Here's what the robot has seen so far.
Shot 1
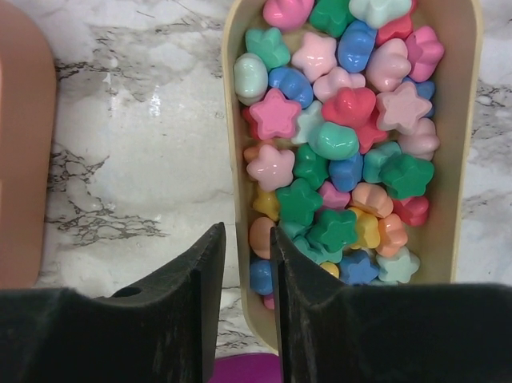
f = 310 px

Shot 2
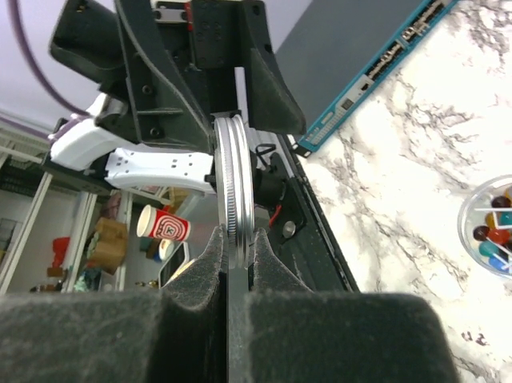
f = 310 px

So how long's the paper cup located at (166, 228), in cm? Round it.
14
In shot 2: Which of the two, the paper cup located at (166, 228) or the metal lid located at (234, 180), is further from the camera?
paper cup
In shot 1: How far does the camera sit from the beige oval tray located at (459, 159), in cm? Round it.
13
